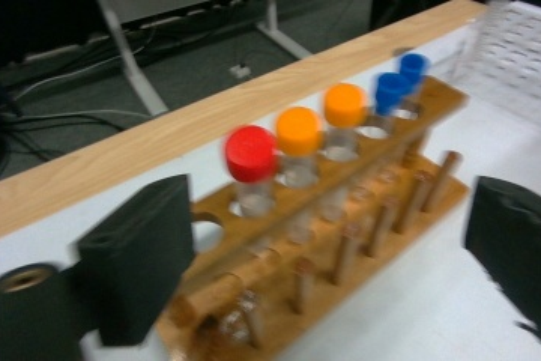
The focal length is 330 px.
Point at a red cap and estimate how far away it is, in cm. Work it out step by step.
Pixel: (248, 146)
Endpoints: (247, 125), (252, 181)
Size in the image = √((252 - 247)² + (181 - 125)²) = 56 px
True size ≈ 2.2 cm
Depth = focal length · true size / size in the image = 330 · 2.2 / 56 = 13.0 cm
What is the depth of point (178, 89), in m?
1.467
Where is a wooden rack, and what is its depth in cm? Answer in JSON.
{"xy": [299, 277], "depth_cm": 16.0}
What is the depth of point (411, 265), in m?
0.233
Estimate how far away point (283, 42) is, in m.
1.672
